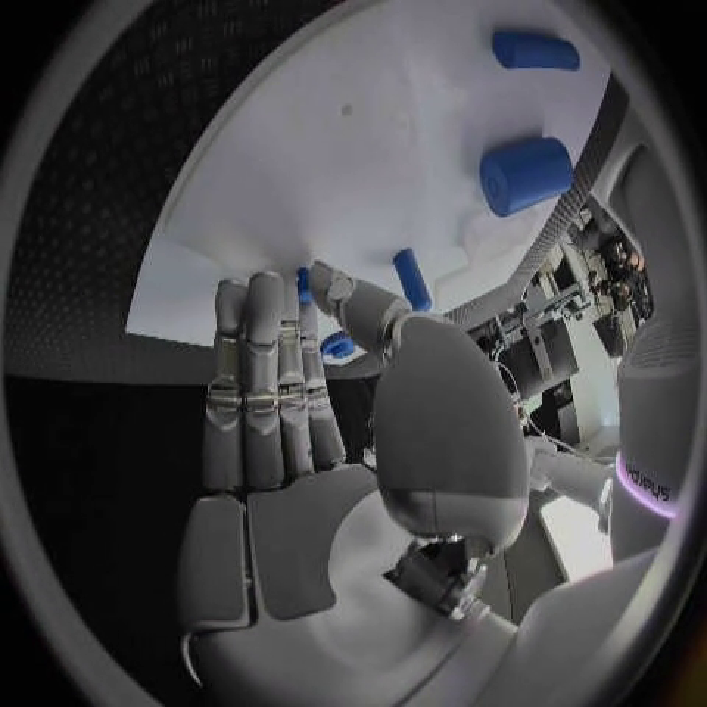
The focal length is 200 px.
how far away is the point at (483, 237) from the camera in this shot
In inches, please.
5.7 inches.

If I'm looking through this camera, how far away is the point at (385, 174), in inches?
3.3 inches.

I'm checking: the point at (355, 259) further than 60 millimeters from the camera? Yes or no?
Yes.

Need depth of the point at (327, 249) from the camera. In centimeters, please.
11.8 centimeters.

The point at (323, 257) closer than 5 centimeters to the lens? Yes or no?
No.

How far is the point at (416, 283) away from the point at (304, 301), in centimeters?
7.3 centimeters.

